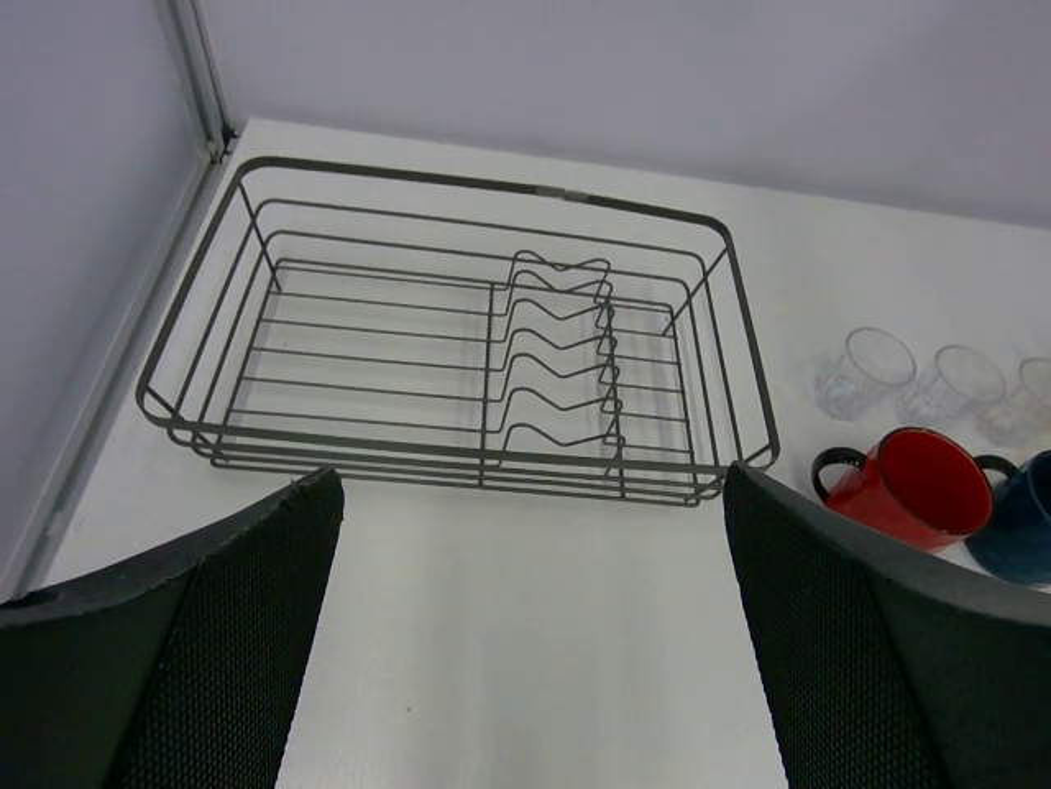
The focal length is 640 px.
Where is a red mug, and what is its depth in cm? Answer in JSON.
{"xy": [917, 489], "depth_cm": 51.8}
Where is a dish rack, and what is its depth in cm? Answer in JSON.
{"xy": [373, 321], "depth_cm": 56.6}
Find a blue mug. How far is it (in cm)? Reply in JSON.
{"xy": [1012, 546], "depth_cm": 49.5}
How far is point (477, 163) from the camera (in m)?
0.723
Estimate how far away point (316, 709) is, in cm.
39.5
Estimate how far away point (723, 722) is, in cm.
42.7
